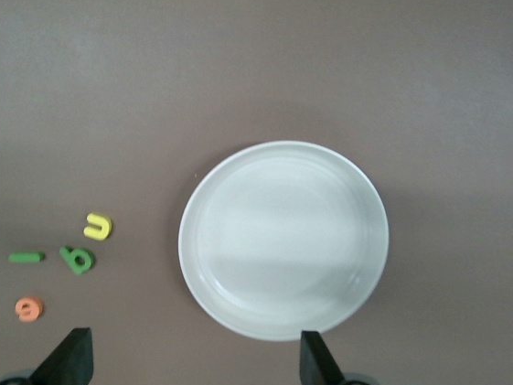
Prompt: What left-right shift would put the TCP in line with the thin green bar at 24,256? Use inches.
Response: Left: 7.5 in

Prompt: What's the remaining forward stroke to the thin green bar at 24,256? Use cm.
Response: 19.7 cm

